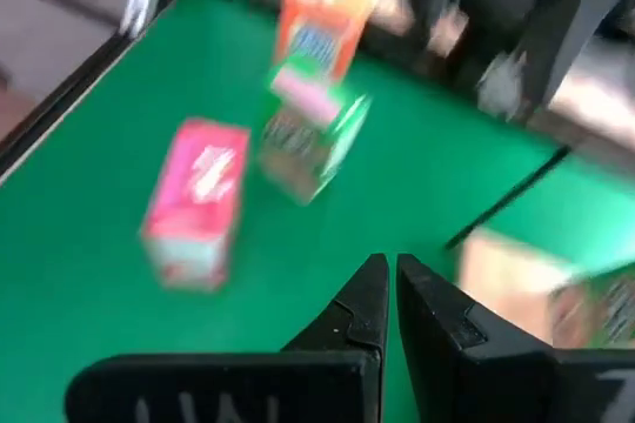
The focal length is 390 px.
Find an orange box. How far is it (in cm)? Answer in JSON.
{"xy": [321, 27], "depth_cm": 34.8}
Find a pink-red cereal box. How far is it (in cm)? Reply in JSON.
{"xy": [193, 212], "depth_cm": 21.5}
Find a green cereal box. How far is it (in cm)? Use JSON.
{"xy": [319, 111], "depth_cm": 27.9}
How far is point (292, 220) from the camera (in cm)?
36.6
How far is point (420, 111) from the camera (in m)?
0.487
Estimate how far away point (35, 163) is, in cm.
31.8
